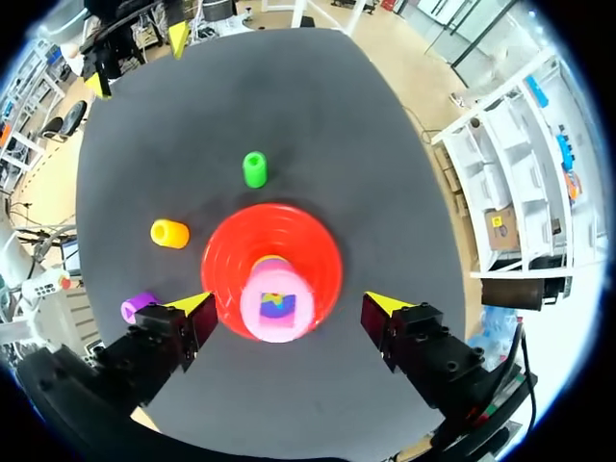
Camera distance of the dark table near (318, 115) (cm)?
~29.0 centimeters
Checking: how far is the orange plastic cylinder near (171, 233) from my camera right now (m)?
~0.196 meters
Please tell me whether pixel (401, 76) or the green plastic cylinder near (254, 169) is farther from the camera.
pixel (401, 76)
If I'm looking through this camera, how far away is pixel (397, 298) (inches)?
~10.4 inches
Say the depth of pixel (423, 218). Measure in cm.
~28.8 centimeters
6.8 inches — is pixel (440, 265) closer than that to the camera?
no
